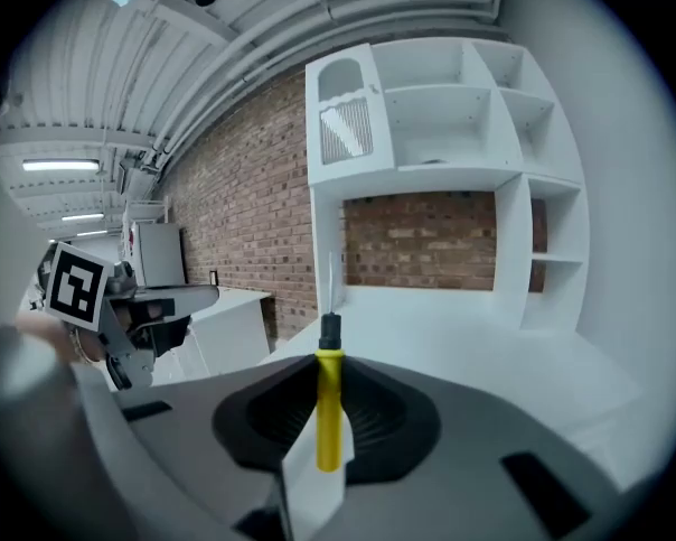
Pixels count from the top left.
If you stretched a string from the point at <235, 170> straight to the point at <396, 208>, how long would it be?
Options: 2728mm | 1275mm | 5840mm
-> 1275mm
Checking: how far is the point at <263, 167> from the screwdriver at <328, 399>?
Options: 1335mm | 723mm | 391mm
-> 1335mm
distance camera the point at <235, 170>
Options: 1140mm | 366mm | 646mm | 2011mm
-> 1140mm
What's the distance between the point at <310, 139> and the point at <277, 134>?
Options: 430mm | 172mm | 680mm | 272mm
-> 680mm
The point at <203, 224> nearer to the lens than the screwdriver at <328, 399>?
Options: No | Yes
-> No
So is the point at <310, 139> further from the camera than 940mm, would you say?
Options: No | Yes
-> No
If you measured straight from the point at <225, 177> to the point at <203, 224> with a ruler, what would you get?
Options: 569mm | 840mm | 1238mm
-> 569mm
